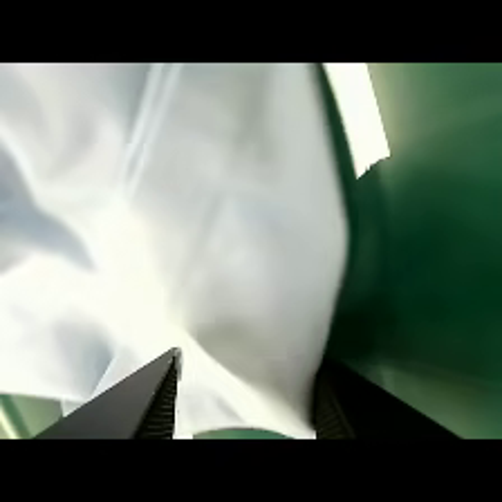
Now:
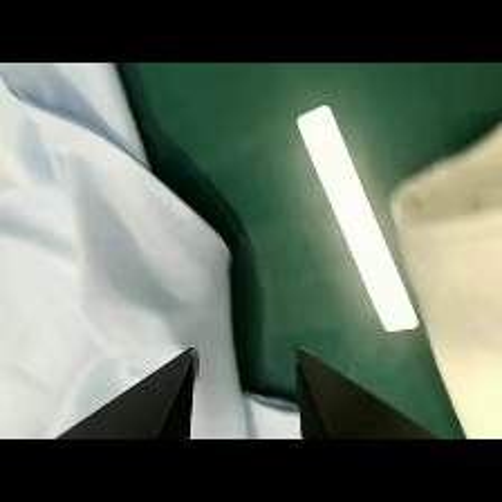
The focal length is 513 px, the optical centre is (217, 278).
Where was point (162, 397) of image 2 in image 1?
on the gripper
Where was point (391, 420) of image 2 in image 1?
on the gripper
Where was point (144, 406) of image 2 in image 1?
on the gripper
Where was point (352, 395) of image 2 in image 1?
on the gripper
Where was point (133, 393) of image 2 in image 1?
on the gripper
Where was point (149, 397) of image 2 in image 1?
on the gripper
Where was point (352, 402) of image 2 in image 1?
on the gripper
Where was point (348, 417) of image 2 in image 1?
on the gripper
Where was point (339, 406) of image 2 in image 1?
on the gripper
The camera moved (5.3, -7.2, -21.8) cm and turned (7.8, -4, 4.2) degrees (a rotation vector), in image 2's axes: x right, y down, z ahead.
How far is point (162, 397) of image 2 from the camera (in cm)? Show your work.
Match in image 1: it moves with the camera, so can't triangulate
Depth ≈ 12.7 cm
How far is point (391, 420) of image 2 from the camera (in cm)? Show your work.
Match in image 1: it moves with the camera, so can't triangulate
Depth ≈ 11.1 cm
